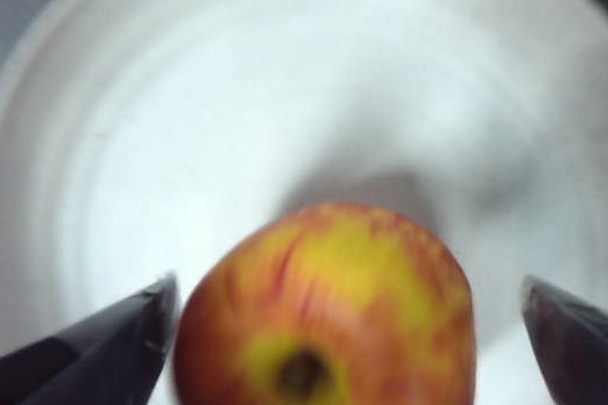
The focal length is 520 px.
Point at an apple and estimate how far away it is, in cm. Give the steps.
Location: (333, 343)
Edges: (178, 335), (473, 335)
Span in pixels = 473 − 178 = 295 px
Physical span ≈ 6.1 cm
Distance from the camera = focal length × physical span ÷ span in pixels = 520 × 6.1 ÷ 295 = 10.8 cm
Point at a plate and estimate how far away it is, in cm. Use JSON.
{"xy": [322, 53], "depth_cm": 15.8}
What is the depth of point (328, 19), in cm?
15.5
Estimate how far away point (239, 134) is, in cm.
16.2
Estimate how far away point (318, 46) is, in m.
0.158
